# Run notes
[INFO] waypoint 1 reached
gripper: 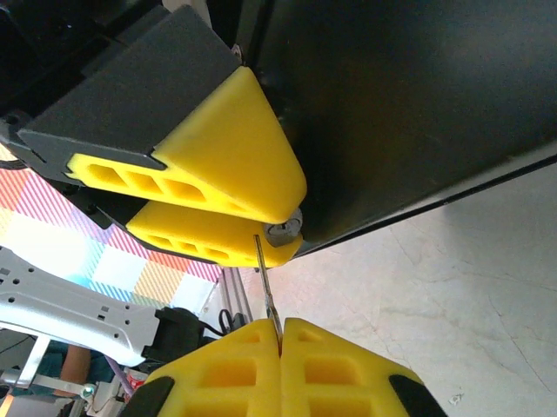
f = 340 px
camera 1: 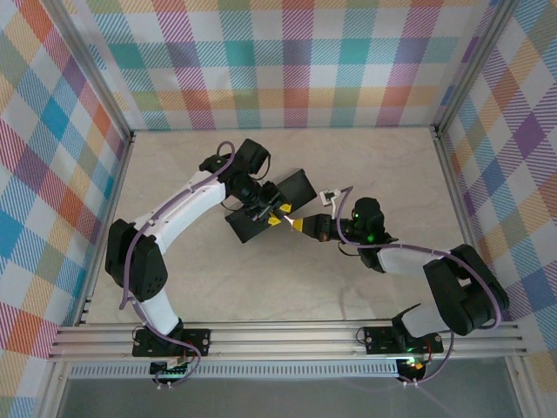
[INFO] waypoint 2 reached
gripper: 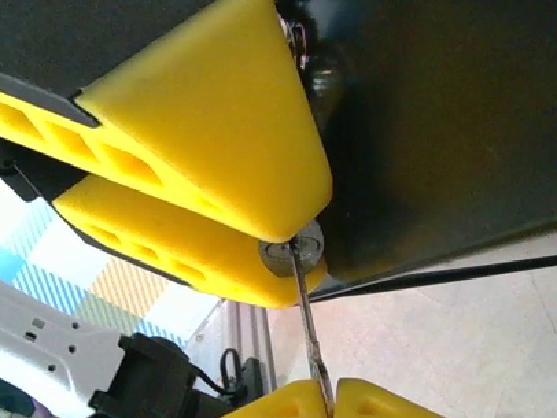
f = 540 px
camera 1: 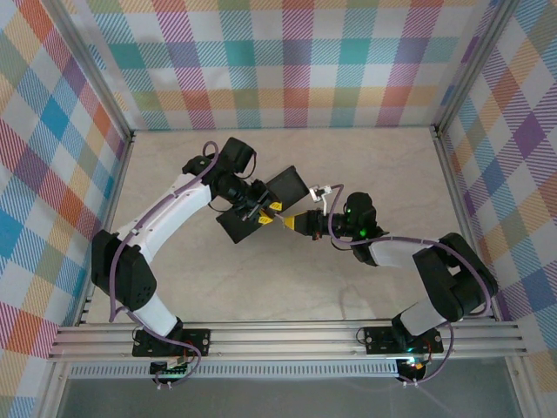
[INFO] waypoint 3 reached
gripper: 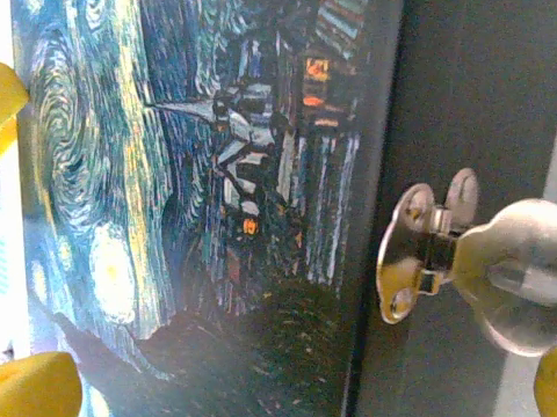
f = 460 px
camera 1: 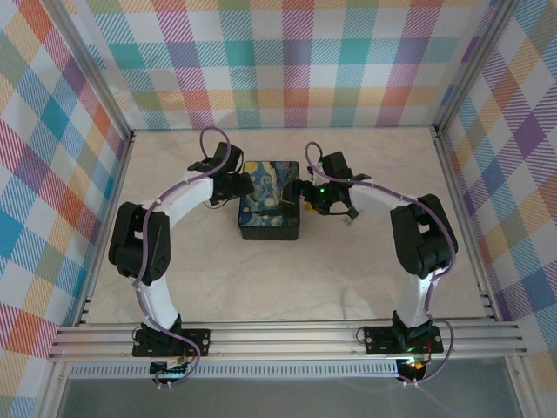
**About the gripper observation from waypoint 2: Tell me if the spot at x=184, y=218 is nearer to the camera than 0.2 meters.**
yes

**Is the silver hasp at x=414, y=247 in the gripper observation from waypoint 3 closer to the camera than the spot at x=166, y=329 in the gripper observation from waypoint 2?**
yes

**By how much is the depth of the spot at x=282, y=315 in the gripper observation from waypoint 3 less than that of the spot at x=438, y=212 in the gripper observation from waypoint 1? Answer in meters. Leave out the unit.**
0.205

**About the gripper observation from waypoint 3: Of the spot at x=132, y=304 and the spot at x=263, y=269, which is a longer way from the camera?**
spot at x=132, y=304

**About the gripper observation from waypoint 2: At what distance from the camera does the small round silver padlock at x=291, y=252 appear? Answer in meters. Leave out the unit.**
0.109

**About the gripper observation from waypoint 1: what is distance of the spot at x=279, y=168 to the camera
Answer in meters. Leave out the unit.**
0.096

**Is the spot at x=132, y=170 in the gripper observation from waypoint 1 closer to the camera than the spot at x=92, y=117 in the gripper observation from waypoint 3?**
yes

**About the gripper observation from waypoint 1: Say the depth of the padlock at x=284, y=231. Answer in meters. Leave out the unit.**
0.115

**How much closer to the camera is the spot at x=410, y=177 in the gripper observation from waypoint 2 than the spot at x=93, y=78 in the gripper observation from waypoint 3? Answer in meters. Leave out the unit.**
0.039

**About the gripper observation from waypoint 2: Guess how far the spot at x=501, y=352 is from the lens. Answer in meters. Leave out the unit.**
0.298

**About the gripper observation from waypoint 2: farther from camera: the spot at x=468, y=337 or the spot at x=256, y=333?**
spot at x=256, y=333

